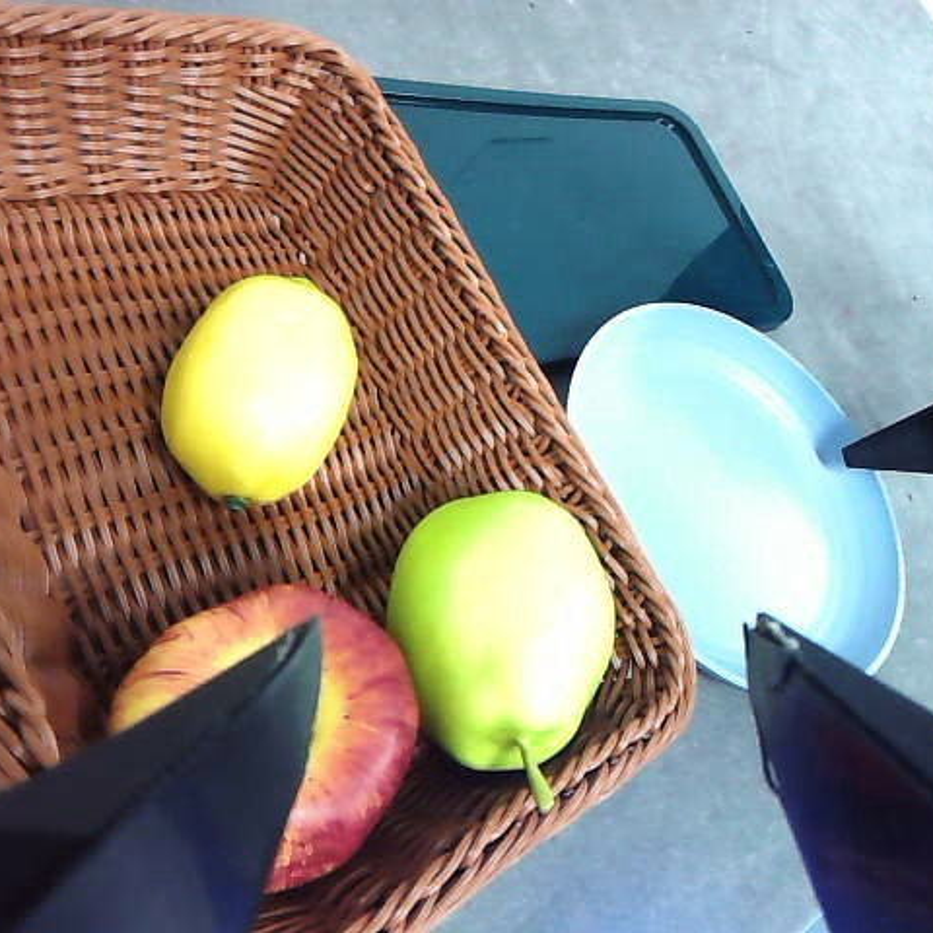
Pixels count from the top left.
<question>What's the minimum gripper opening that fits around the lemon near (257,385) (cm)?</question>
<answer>5.4 cm</answer>
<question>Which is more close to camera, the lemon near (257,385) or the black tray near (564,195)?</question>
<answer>the lemon</answer>
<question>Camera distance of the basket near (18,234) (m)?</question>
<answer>0.301 m</answer>
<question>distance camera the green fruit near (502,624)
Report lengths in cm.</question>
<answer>24.4 cm</answer>
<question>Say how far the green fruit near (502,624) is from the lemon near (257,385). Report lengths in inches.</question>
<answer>4.0 in</answer>
